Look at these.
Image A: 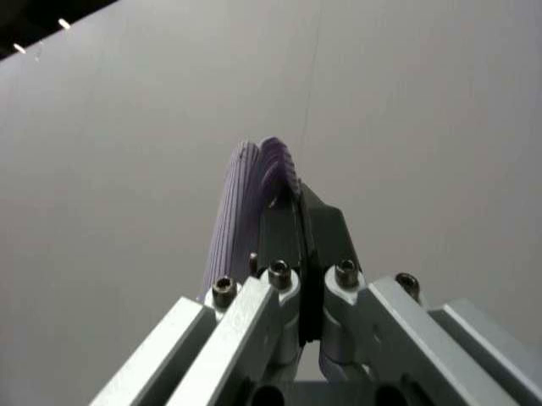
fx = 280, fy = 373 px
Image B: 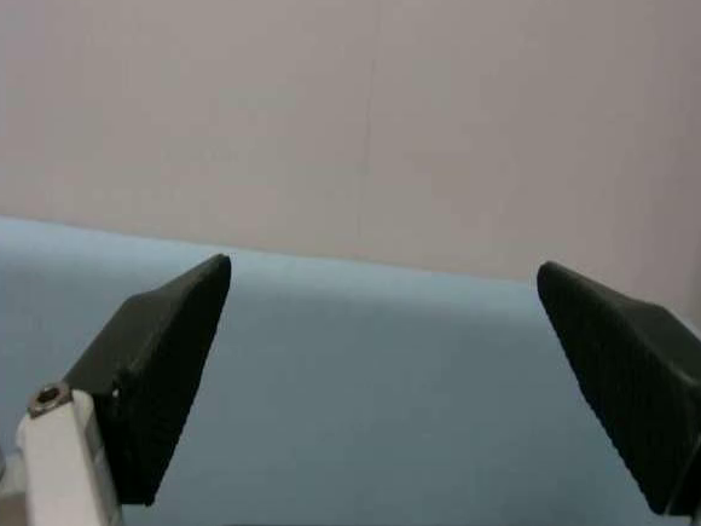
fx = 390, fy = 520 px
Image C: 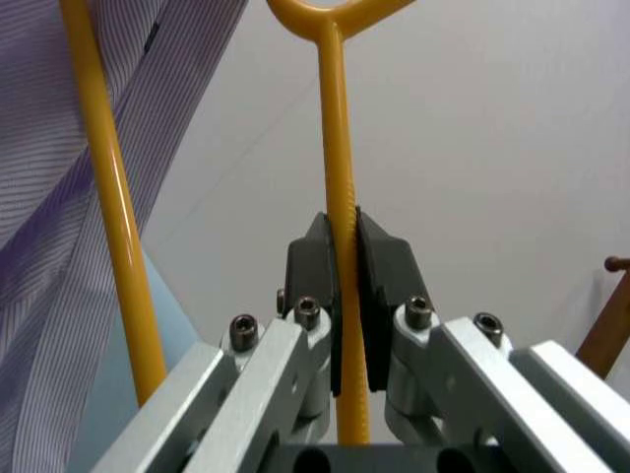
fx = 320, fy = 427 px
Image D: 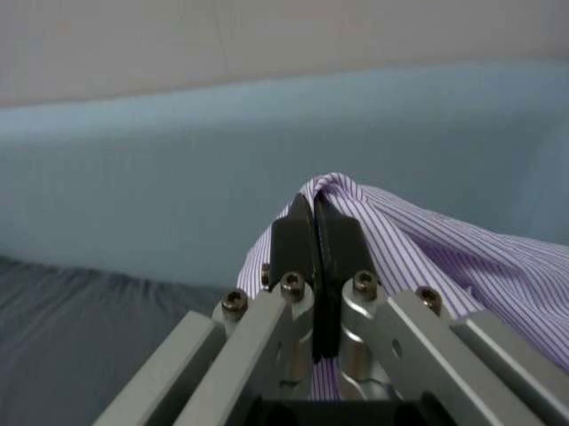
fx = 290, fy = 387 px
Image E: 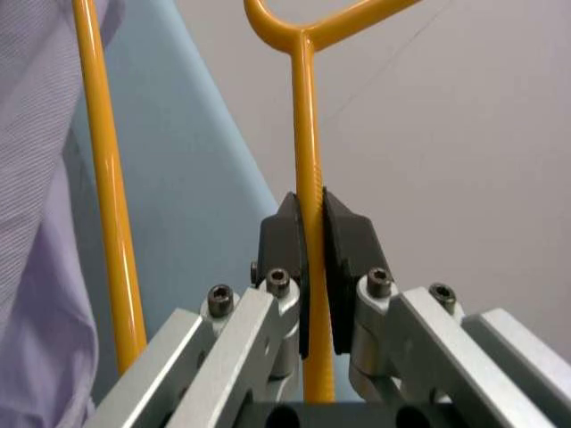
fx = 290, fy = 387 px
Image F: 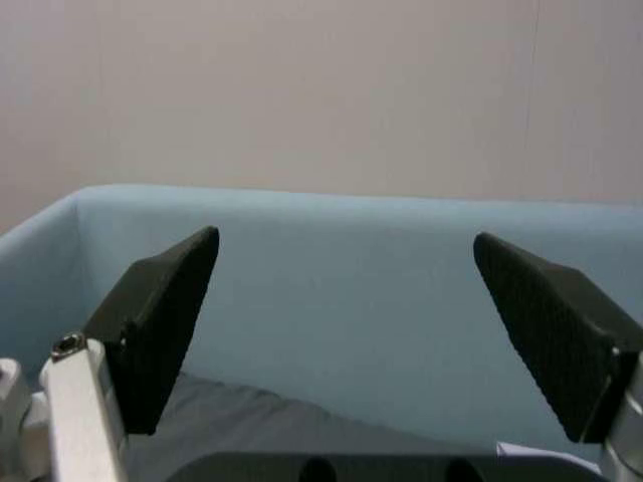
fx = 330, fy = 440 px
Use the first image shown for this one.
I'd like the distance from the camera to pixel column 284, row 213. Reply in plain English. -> Roughly 0.123 m.
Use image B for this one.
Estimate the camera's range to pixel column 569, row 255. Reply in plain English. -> Looks like 0.442 m.
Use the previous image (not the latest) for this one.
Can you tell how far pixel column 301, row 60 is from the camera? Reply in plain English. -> Approximately 0.146 m.
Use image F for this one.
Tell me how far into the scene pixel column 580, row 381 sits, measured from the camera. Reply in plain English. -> It's roughly 0.079 m from the lens.
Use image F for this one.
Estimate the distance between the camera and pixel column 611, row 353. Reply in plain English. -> It's roughly 0.071 m from the lens.
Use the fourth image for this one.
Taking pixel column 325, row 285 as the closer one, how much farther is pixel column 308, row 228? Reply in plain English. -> Around 0.021 m deeper.
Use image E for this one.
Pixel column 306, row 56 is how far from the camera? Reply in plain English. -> It's 0.147 m away.
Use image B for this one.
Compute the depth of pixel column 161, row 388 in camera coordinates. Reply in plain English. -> Somewhere near 0.085 m.
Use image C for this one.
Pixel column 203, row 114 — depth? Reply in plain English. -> 0.708 m or so.
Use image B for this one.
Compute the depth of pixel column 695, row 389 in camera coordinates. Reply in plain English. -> That's 0.073 m.
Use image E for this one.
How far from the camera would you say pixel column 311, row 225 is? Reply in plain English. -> 0.128 m, roughly.
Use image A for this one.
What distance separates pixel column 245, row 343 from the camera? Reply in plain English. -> Around 0.067 m.
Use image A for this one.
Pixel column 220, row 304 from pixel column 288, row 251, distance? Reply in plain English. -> My estimate is 0.030 m.
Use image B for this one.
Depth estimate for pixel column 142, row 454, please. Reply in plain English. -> The depth is 0.077 m.
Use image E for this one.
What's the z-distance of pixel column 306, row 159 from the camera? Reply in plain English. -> The depth is 0.133 m.
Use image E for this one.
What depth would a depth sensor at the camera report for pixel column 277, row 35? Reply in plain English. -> About 0.153 m.
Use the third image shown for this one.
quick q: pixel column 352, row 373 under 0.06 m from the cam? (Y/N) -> N.
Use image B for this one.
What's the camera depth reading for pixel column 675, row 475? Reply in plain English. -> Pixel column 675, row 475 sits about 0.076 m away.
